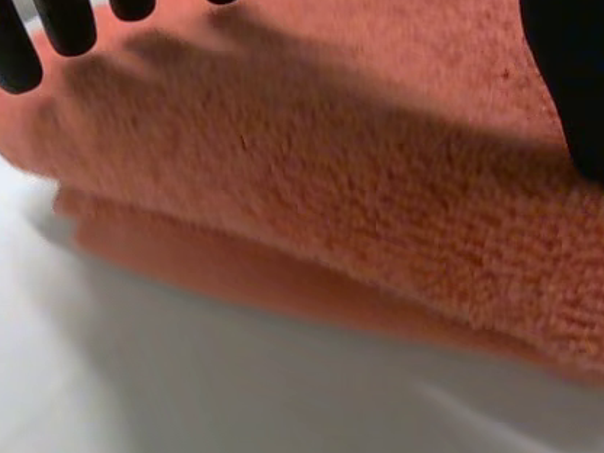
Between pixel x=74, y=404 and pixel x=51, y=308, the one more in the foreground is pixel x=74, y=404.
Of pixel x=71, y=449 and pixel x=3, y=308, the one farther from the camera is pixel x=3, y=308.
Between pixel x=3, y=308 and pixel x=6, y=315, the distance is 4 mm.
